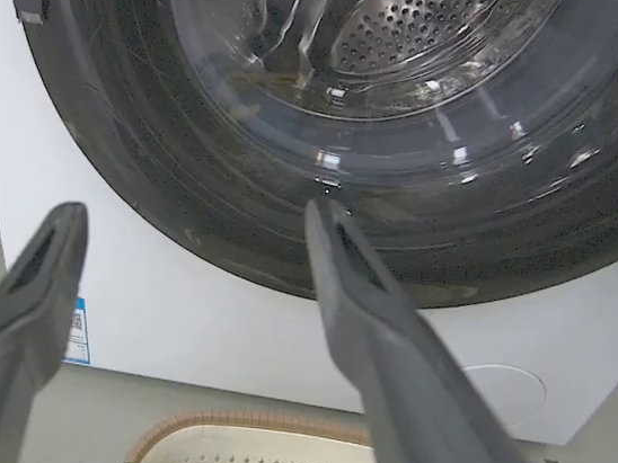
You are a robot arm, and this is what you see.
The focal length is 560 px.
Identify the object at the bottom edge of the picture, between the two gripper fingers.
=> It is a cream-coloured basket with a tan rim.
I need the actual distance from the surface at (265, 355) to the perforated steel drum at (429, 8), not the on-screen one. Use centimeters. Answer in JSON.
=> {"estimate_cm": 35.5}
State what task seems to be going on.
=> The open gripper is in front of the closed washing machine door, perhaps to open it or do laundry.
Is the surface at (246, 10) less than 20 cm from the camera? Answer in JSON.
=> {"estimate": false}
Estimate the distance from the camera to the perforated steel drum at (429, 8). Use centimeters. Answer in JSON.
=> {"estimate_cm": 40.3}
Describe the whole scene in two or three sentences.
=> A white front-loading washing machine with a dark-rimmed round glass door fills most of the view, and its metal drum shows through the glass. Two grey gripper fingers reach in from the bottom and left edges. Part of a cream basket with a tan rim sits below the machine.
